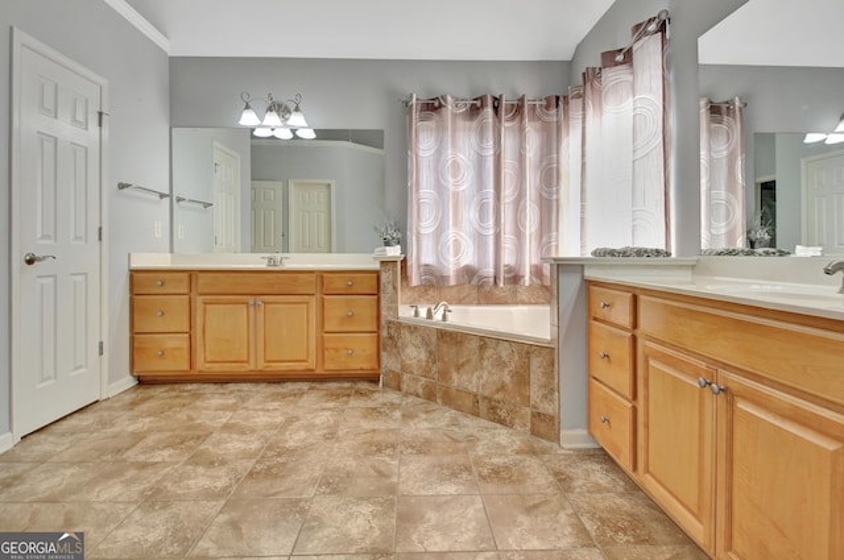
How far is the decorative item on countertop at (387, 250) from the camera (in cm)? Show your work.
Edges: (373, 253), (401, 250)
Real span: about 19.9 cm
Span in the image = sqrt((401 - 373)^2 + (253 - 250)^2) = 28 px
Focal length: about 450 px
Distance = focal length * real span / span in the image = 450 * 19.9 / 28 = 319.8 cm
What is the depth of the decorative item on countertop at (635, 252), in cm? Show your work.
Edges: (590, 252), (670, 252)
Real span: about 38.6 cm
Span in the image = 670 - 590 = 80 px
Distance = focal length * real span / span in the image = 450 * 38.6 / 80 = 217.1 cm
